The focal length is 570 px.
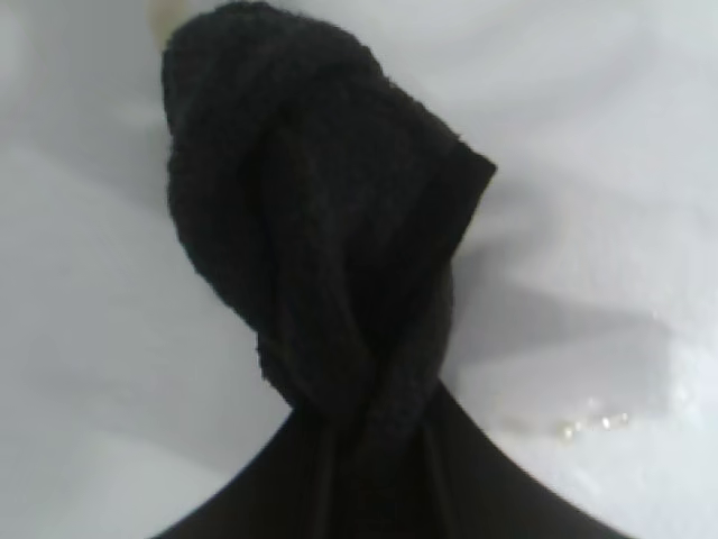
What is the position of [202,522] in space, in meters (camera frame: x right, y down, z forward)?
(-0.017, 0.029, 0.063)

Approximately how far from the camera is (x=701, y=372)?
0.13 m

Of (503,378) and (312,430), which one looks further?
(503,378)

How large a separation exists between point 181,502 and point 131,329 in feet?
0.14

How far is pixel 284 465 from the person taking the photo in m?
0.08

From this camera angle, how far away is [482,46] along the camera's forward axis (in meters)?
0.12

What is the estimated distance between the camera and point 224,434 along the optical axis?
132 mm

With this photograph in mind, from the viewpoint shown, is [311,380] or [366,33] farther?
[366,33]

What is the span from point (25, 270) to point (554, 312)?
119 millimetres

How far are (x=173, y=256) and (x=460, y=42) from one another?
0.255 ft

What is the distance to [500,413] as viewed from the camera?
13.1 centimetres

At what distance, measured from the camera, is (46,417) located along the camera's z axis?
13.6 centimetres

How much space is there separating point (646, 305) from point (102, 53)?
12.8 cm

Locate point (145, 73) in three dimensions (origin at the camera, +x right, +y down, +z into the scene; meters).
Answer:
(-0.047, -0.040, 0.125)

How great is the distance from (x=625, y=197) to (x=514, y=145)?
0.99 inches

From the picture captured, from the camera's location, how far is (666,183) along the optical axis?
0.394 ft

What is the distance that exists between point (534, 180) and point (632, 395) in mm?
53

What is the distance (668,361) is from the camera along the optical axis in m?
0.13

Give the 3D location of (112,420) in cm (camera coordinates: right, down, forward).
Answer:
(-5.8, 3.8, 13.4)

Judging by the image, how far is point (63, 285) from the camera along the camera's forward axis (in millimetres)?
132

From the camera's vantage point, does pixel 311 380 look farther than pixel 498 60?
No
